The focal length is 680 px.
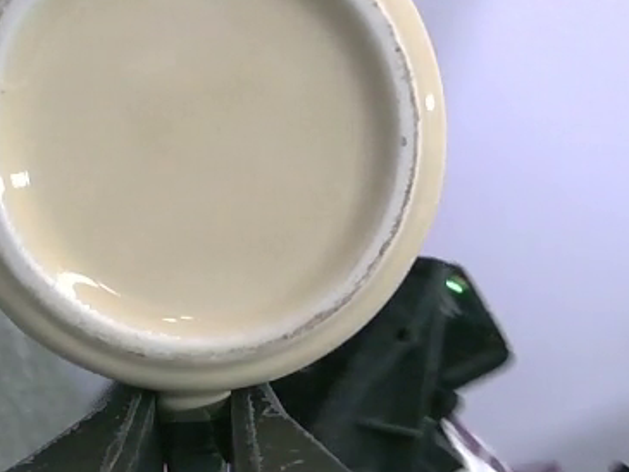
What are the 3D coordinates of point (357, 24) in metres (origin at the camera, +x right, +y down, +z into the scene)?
(0.006, -0.031, 0.105)

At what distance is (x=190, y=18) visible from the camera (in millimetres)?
100

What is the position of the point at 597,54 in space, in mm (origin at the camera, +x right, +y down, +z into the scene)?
(306, -197, 796)

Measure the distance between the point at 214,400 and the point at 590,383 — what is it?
32.69 inches

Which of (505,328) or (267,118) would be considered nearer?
(267,118)

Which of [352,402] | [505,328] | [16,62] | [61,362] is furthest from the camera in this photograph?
[505,328]

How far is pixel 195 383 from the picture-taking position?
0.107 meters

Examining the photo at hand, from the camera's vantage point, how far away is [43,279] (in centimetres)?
9.8

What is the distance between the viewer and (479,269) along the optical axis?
2.746 ft

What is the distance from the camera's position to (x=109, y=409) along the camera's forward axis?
10.2 cm

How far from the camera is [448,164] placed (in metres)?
0.816

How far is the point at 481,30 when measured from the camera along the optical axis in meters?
0.794

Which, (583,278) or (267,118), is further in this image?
(583,278)

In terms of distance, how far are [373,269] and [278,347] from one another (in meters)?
0.020

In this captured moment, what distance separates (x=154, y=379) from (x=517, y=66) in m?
0.766

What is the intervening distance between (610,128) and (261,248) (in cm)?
78.6

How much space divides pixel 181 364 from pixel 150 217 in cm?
2.4

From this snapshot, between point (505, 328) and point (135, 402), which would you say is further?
point (505, 328)

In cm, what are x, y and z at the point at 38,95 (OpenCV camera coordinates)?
(-4.0, -2.1, 9.7)

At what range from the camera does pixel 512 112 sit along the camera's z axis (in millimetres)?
806

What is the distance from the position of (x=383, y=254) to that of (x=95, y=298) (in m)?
0.046

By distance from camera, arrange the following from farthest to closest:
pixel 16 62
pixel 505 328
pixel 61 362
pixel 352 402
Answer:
pixel 505 328, pixel 61 362, pixel 352 402, pixel 16 62

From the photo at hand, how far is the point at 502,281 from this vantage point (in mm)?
838
